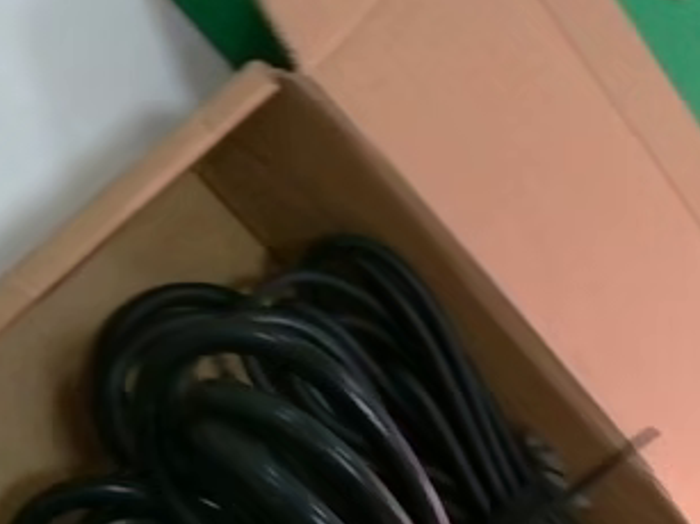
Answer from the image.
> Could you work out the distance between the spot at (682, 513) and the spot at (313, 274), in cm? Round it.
It's about 13cm.
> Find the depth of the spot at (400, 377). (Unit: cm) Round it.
24cm, roughly.
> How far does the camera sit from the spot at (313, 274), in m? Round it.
Roughly 0.23m from the viewpoint.
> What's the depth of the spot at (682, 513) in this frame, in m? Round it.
I'd estimate 0.25m.
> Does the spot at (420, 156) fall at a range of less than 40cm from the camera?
Yes
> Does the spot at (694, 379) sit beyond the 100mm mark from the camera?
Yes
